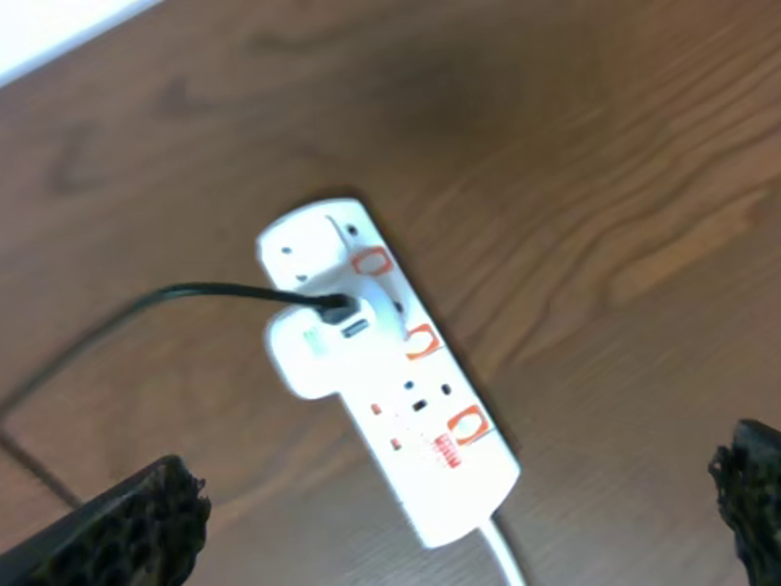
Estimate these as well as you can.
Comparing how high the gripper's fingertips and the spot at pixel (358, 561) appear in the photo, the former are higher.
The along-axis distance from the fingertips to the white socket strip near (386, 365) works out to 187 mm.
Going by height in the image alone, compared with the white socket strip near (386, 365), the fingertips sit lower.
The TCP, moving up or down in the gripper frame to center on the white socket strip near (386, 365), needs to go 94 mm down.
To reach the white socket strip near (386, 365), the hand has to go left.
